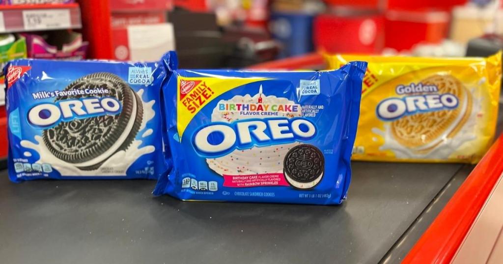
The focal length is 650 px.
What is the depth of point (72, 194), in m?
0.894
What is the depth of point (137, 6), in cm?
114.6
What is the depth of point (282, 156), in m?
0.861
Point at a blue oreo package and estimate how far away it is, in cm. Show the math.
Pixel: (260, 134)
Opposite edges: (165, 142), (355, 128)
Span in the image = sqrt((355 - 165)**2 + (142 - 128)**2) = 191 px
Actual span ~ 25.1 cm
Distance = focal length * actual span / span in the image = 650 * 25.1 / 191 = 85.4 cm
